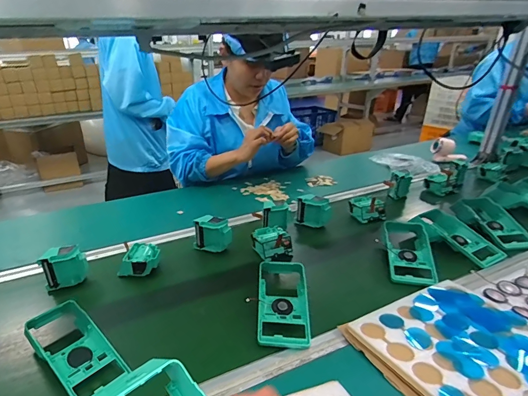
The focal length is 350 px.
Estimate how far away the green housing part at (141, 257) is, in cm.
74.5
